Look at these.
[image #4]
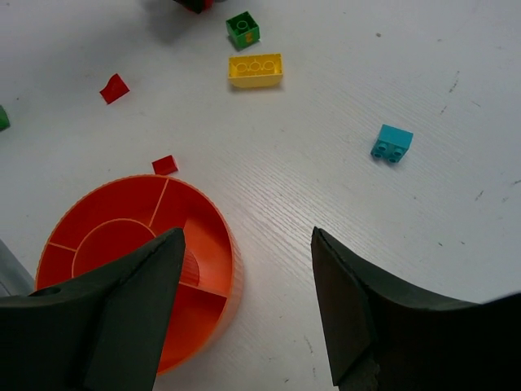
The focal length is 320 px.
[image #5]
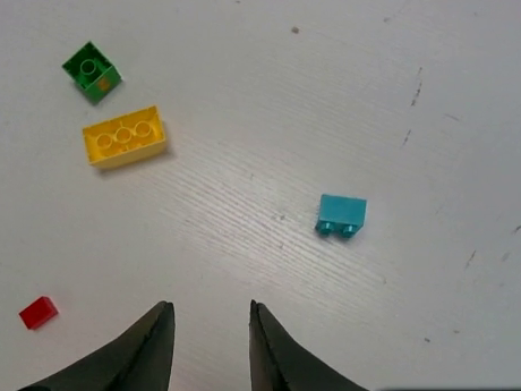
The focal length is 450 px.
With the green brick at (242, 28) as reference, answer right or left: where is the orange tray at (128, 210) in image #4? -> Left
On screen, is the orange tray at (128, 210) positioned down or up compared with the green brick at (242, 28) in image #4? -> Down
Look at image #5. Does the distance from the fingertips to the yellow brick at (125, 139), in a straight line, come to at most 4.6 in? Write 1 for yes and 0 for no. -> 0
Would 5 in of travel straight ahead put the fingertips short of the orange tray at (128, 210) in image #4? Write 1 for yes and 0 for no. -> 0
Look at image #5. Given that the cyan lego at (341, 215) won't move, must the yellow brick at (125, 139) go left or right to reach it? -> Right
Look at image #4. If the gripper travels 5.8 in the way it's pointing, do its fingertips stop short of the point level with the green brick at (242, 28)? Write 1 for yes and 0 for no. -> 1
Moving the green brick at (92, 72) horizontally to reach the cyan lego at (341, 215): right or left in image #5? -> Right
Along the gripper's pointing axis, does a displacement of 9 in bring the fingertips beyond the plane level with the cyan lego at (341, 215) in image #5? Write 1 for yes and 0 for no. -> 1
